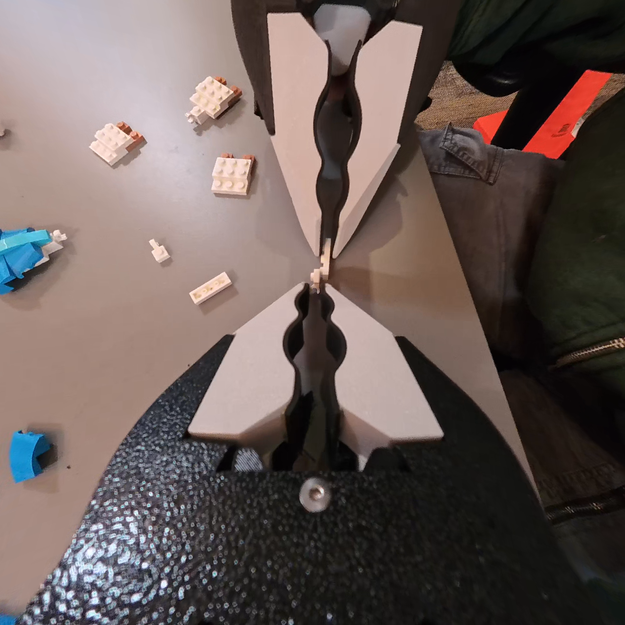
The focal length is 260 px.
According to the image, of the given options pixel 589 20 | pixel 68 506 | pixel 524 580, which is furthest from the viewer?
pixel 589 20

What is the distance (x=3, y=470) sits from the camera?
0.13 metres

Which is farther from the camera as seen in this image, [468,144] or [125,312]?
[468,144]

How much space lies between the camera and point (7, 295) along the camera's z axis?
16.3 cm

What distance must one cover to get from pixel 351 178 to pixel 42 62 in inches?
12.28

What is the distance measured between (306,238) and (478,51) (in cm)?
19.2

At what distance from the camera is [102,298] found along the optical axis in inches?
6.30

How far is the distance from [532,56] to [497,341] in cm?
26.2

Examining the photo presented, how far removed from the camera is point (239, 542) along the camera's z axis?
44 millimetres

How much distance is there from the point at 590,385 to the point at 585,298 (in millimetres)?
69

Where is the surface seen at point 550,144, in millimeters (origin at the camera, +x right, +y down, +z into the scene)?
(834, -589, 919)

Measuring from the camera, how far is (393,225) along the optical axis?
0.549 ft

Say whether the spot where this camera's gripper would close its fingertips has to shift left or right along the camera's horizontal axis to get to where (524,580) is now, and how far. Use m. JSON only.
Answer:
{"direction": "right", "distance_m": 0.032}

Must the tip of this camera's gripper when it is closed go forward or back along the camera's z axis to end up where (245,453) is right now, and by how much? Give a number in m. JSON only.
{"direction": "back", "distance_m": 0.093}

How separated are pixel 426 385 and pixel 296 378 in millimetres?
38

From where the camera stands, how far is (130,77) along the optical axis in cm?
21.9

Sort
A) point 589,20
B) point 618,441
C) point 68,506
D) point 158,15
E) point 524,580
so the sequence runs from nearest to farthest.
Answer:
point 524,580
point 68,506
point 589,20
point 618,441
point 158,15

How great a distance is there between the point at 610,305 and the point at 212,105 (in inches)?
12.12

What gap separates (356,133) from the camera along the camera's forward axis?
0.13 meters

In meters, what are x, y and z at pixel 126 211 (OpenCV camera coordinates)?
(-0.127, -0.069, 0.179)

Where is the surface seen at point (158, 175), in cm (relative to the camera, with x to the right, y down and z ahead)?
(-11.0, -9.7, 18.7)

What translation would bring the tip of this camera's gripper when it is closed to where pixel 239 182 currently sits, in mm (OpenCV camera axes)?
(-49, -73, 24)

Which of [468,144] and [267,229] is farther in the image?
[468,144]

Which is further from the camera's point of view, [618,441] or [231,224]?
[618,441]

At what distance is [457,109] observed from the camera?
110.5 centimetres

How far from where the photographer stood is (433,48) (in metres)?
0.11

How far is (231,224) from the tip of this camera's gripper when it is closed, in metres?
0.07
